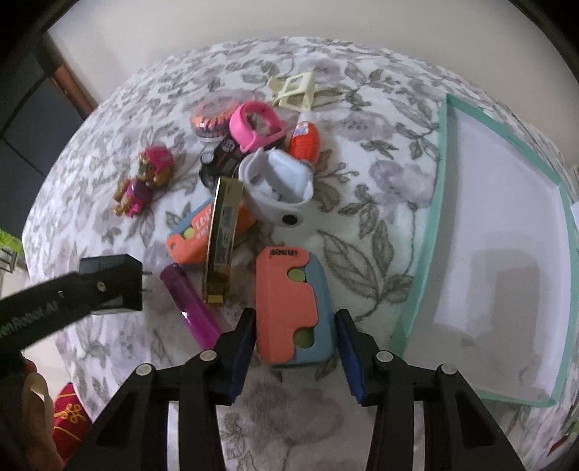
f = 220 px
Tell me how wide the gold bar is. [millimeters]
16

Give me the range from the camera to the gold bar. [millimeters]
127

